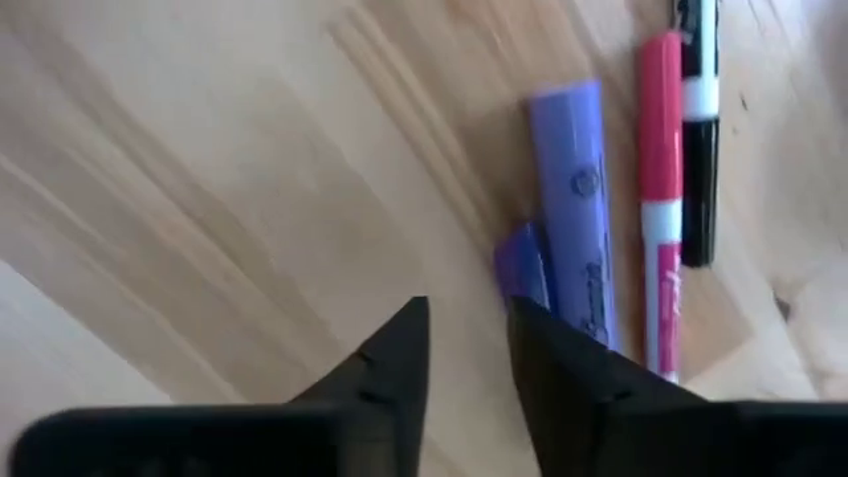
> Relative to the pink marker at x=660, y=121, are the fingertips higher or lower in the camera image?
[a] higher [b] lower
b
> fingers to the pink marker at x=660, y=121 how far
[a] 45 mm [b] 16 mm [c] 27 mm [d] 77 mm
d
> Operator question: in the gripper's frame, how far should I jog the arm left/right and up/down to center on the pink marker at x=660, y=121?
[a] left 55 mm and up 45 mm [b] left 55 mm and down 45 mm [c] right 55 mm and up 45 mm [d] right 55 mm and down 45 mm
c
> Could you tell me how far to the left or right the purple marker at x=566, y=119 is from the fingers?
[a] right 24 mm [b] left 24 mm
a
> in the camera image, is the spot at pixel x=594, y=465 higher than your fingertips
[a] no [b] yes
a
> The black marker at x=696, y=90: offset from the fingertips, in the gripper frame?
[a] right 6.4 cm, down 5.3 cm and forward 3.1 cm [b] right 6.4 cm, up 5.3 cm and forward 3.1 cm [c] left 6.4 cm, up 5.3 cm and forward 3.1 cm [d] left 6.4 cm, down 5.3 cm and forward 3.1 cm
b
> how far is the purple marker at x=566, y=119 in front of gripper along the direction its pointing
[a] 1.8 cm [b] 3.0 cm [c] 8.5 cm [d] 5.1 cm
a
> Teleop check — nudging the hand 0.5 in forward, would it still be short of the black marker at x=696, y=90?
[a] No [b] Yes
b
